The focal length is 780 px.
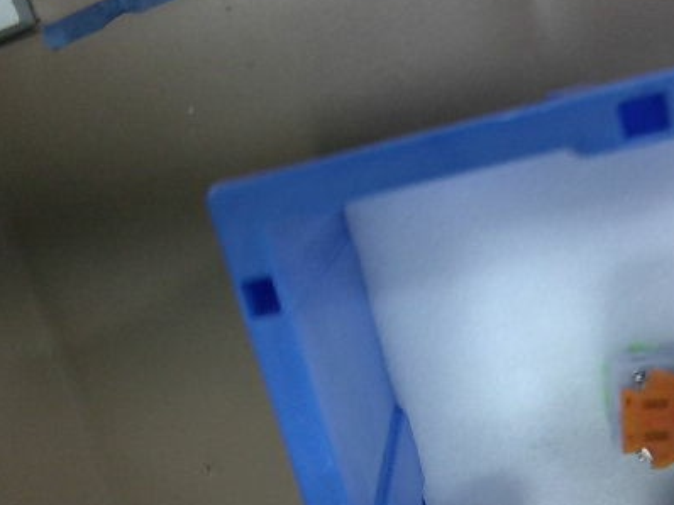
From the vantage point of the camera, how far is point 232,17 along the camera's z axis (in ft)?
1.046

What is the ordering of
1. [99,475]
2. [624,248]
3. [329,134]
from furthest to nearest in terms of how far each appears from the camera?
[99,475] → [329,134] → [624,248]

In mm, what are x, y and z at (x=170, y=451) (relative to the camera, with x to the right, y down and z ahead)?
(-76, 91, 355)

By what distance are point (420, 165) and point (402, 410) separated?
0.149 m

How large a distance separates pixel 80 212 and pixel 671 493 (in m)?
0.270

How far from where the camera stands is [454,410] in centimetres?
30.9

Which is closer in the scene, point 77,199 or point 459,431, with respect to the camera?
point 459,431

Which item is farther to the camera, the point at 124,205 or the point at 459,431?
the point at 124,205

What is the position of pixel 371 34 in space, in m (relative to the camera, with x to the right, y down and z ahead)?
(0.014, -0.085, 0.311)

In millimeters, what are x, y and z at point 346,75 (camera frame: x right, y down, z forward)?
(4, -70, 315)

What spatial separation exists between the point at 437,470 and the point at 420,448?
0.012 meters

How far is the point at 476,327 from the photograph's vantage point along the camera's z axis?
30.2cm

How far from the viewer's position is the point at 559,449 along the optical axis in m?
0.304

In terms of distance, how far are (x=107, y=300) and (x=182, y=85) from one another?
0.326ft

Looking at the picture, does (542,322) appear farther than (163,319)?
No

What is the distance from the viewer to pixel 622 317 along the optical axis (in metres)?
0.292

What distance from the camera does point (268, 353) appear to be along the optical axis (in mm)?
194

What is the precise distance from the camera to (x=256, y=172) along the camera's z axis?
0.328 meters

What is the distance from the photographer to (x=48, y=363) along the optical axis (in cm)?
35.7

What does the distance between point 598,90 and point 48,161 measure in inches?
9.75

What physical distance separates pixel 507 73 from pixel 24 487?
0.944 feet

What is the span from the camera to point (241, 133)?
32.6 centimetres

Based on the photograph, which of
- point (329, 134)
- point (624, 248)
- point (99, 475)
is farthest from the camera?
point (99, 475)
